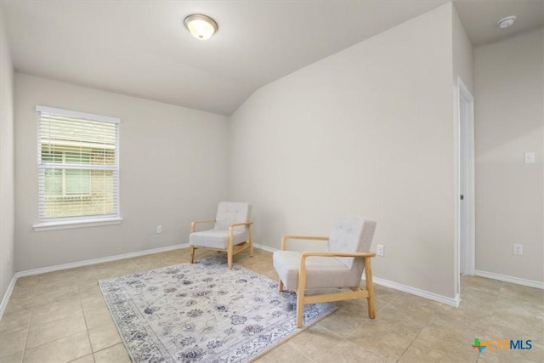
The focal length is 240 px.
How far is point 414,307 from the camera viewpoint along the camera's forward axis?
2.17 meters

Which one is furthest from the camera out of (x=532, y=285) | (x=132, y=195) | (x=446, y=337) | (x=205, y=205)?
(x=205, y=205)

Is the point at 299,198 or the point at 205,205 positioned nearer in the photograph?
the point at 299,198

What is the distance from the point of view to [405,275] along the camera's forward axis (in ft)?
8.18

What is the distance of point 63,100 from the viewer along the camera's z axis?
318 cm

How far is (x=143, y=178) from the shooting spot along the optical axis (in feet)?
12.6

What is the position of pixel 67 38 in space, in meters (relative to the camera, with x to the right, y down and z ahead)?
(-2.20, -1.54, 2.60)

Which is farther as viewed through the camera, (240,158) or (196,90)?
(240,158)

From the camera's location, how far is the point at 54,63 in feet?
9.35

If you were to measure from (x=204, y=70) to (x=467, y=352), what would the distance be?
4.03m

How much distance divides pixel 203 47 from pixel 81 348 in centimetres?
309

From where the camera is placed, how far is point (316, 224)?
328cm

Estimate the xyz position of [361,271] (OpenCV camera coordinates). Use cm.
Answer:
(77, 77, 206)

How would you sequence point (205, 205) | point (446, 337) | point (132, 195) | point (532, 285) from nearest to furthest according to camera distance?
point (446, 337), point (532, 285), point (132, 195), point (205, 205)

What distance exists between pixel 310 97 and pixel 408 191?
1782mm

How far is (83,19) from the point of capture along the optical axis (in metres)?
2.40

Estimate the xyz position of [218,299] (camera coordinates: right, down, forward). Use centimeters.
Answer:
(-51, 114, 232)

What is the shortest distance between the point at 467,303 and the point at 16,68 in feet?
17.7

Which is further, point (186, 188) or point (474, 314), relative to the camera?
point (186, 188)

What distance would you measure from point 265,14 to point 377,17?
3.69ft

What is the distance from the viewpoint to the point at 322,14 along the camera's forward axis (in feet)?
7.88

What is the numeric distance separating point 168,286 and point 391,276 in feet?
7.87

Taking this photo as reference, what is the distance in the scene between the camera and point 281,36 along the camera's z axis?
277 cm
